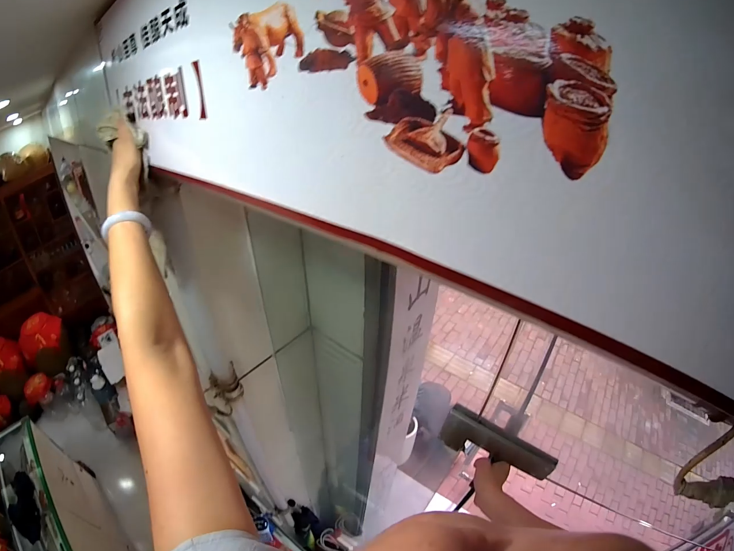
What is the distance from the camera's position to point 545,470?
18.02 inches

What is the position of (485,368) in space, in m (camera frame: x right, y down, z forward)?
(1.163, 0.881, 3.211)

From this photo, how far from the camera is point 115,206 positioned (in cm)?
32.0

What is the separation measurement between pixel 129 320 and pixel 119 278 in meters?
0.050

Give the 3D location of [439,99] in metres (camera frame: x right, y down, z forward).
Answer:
(0.034, -0.076, 0.139)

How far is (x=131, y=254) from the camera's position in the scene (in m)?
0.285

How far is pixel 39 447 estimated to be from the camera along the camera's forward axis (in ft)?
3.820

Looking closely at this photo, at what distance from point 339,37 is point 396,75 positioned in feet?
0.126

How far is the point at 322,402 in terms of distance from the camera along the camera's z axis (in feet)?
3.839

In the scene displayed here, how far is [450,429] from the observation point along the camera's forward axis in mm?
561

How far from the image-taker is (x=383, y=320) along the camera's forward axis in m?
0.809

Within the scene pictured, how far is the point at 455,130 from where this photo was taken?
5.58 inches

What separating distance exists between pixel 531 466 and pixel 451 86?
0.574 m

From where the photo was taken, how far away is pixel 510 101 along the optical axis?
0.122 metres

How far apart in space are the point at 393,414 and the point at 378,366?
0.353 meters

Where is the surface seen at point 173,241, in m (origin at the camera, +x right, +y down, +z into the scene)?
(-0.341, -0.061, 0.560)

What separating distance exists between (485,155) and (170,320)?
28.4 cm
